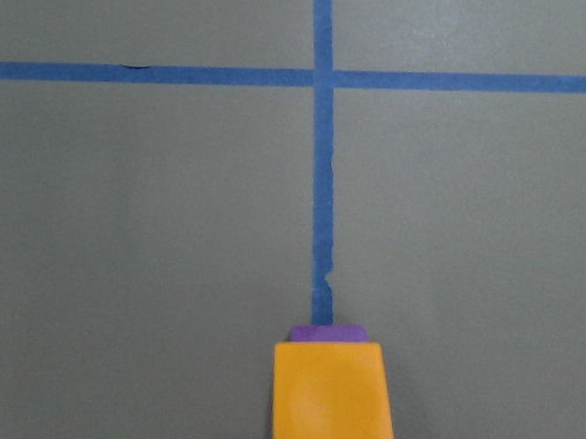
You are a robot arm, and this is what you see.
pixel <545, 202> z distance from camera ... 0.260 meters.
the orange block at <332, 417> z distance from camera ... 0.164 meters.
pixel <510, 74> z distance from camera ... 0.279 meters.
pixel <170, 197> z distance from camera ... 0.255 meters.
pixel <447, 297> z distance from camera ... 0.246 meters.
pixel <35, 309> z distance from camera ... 0.238 meters.
